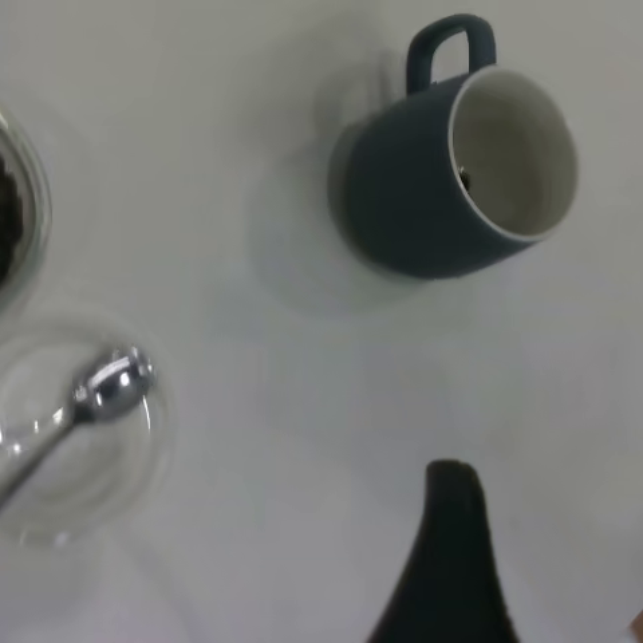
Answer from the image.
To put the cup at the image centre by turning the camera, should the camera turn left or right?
Right.
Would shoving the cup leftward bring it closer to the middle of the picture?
Yes.
